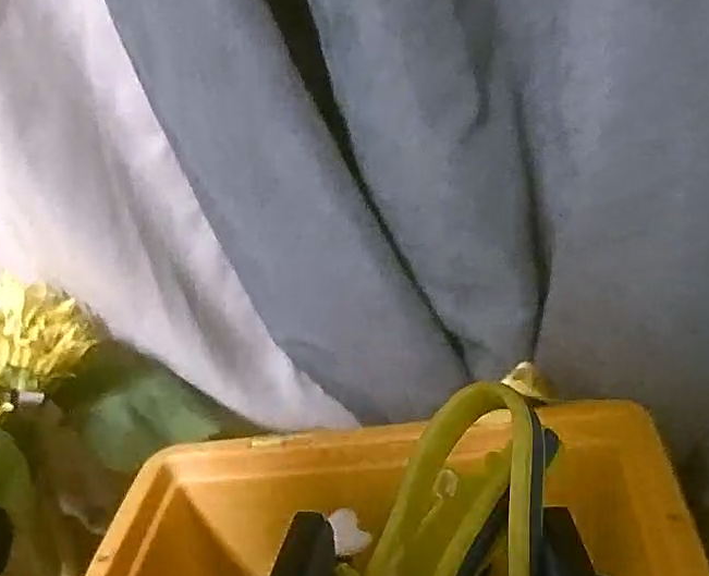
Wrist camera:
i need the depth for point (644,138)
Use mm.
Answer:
263 mm or so.
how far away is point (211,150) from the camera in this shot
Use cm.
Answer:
Approximately 35.0 cm.
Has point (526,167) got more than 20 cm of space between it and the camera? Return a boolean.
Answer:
True
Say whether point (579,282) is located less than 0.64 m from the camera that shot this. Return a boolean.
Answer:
True
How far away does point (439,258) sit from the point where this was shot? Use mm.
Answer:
Around 362 mm.
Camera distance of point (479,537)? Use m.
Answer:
Approximately 0.105 m.
